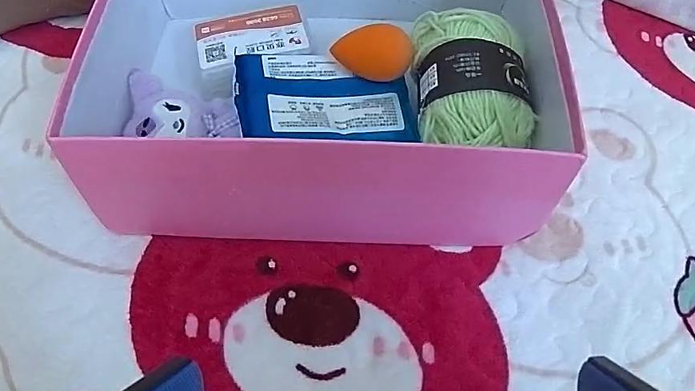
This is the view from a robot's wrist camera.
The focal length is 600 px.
Would sliding the purple plush a little leftward in the image bring it nearer to the orange sponge?
A) yes B) no
-> B)
A tight bounding box around the purple plush must grow to also include the orange sponge. Which side edge has to be pushed outward, the left or right one?
A) left B) right
-> B)
